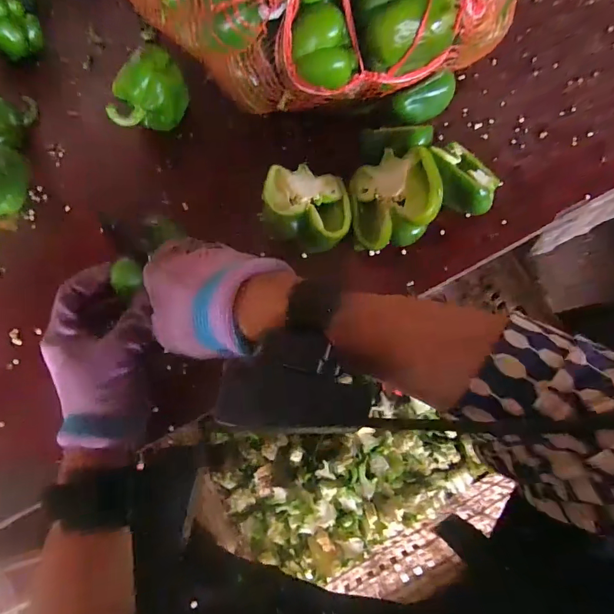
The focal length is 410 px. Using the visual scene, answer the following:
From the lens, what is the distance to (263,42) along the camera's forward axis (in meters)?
0.37

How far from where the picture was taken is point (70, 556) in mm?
241

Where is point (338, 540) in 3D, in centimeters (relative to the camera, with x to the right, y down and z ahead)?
(4.7, 34.7, 61.5)

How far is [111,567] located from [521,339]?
26.9 centimetres

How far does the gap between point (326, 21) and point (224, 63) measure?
3.96 inches

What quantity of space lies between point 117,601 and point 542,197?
45.9cm

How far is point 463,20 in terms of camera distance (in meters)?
0.40

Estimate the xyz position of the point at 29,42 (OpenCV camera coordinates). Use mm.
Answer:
(-354, -337, 526)

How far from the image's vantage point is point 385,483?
62.6 cm

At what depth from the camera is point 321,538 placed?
611 mm

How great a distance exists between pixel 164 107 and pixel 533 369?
0.42m

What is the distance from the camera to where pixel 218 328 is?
0.22m

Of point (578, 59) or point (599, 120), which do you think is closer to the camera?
point (599, 120)

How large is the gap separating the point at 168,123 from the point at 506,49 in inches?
16.01

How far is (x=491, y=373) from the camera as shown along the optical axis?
0.19 meters

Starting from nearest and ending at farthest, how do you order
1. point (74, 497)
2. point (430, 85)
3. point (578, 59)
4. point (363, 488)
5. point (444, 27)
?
point (74, 497) < point (444, 27) < point (430, 85) < point (578, 59) < point (363, 488)

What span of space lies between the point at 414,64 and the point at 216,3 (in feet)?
0.59

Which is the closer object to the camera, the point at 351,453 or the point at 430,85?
the point at 430,85

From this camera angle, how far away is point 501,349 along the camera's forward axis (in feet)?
0.62

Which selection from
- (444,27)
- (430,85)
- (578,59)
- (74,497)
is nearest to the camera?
(74,497)

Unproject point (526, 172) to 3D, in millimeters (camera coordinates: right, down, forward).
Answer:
(218, -134, 410)

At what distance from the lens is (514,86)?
0.47 metres

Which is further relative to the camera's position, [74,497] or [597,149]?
[597,149]
